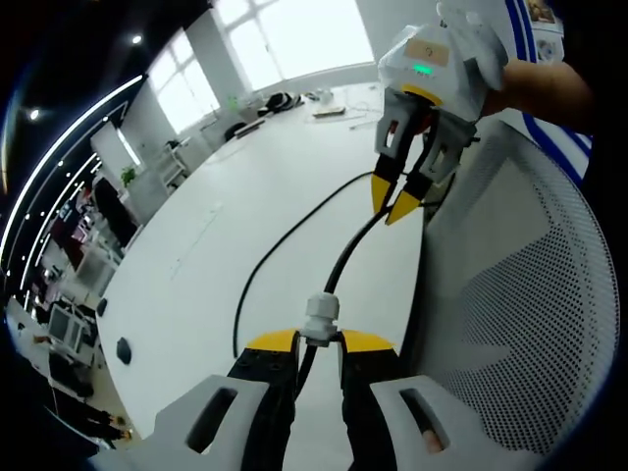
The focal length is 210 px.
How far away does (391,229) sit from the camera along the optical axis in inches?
14.44

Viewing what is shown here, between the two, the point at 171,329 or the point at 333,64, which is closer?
the point at 171,329

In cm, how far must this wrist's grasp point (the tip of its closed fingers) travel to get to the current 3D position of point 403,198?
13.5

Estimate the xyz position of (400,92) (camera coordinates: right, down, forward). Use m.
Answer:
(0.068, -0.118, 0.130)

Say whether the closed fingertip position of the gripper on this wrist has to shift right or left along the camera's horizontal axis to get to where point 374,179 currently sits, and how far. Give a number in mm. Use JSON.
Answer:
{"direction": "right", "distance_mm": 51}

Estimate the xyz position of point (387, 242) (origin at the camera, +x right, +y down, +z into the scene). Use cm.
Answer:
(12.1, 1.0, 35.1)

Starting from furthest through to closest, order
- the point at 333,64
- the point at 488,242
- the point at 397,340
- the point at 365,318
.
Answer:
the point at 333,64 → the point at 365,318 → the point at 397,340 → the point at 488,242

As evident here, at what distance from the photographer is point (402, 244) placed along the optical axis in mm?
338

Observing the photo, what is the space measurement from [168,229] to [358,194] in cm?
71.4

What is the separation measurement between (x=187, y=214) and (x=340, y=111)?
2.665 ft

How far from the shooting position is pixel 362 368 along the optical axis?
0.219 feet

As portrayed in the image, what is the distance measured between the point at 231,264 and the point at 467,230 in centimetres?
44.6

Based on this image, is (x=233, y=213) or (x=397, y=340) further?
(x=233, y=213)

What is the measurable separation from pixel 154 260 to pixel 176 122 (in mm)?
3603

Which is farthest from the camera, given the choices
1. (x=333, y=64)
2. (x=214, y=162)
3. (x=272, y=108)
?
(x=333, y=64)

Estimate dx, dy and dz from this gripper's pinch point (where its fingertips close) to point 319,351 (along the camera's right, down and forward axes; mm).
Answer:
(-1, 106, 149)

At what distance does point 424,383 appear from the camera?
50mm

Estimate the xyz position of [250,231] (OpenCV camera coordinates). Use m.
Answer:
(-0.161, -0.014, 0.482)

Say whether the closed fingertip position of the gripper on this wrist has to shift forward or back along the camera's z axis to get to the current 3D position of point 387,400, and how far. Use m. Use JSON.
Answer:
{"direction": "back", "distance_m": 0.070}

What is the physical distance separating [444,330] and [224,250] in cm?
47.5

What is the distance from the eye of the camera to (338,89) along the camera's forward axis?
4.510 ft

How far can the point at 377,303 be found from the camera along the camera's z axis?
288mm

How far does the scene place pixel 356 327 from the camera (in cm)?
27.4

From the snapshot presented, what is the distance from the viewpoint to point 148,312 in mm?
408

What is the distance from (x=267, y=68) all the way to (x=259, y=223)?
2342 mm

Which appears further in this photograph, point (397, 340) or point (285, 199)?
point (285, 199)

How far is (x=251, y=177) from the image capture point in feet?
2.23
